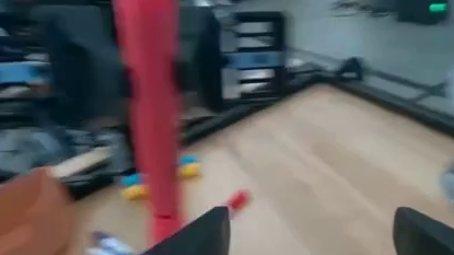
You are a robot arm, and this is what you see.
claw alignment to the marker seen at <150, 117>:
6 cm left, 3 cm up
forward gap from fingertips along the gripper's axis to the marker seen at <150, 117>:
4 cm
